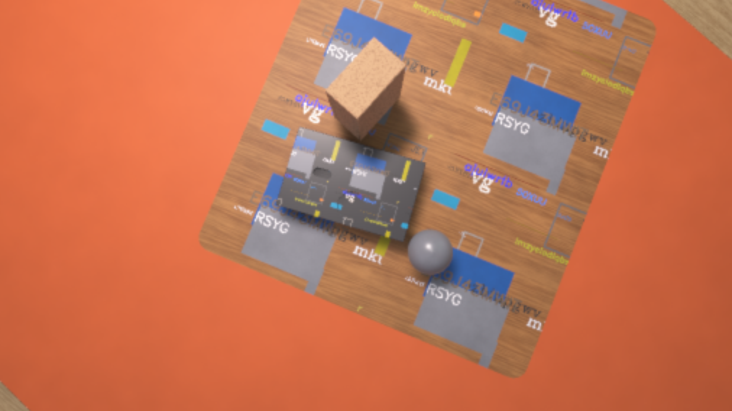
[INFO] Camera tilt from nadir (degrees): 3 degrees
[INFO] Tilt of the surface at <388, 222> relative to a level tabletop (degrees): 0 degrees
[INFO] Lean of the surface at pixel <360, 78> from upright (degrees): 90 degrees
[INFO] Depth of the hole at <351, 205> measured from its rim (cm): 0.4 cm
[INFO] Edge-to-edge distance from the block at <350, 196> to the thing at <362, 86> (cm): 0.7 cm
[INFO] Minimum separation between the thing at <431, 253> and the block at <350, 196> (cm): 0.6 cm
